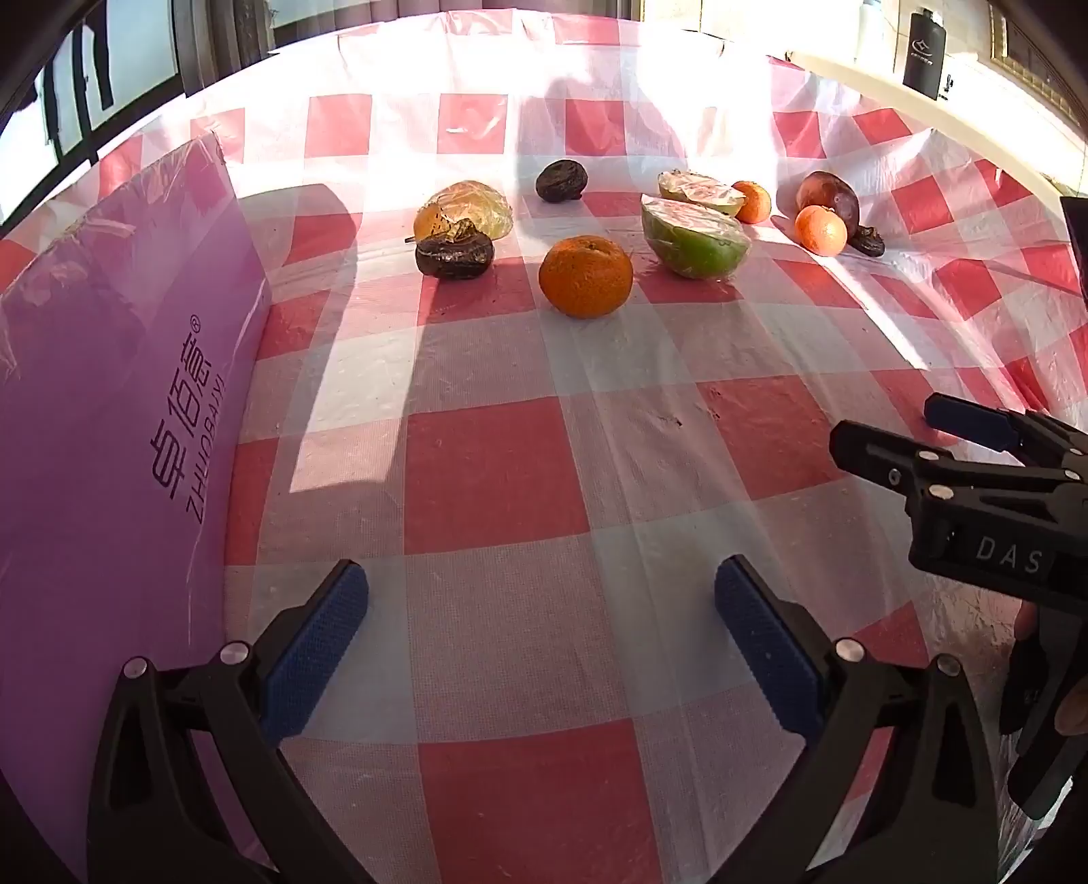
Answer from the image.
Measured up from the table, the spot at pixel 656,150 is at 3.0cm.
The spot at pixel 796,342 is 0.0cm above the table.
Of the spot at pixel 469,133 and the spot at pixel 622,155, the spot at pixel 622,155 is lower.
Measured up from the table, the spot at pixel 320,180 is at 3.9cm.
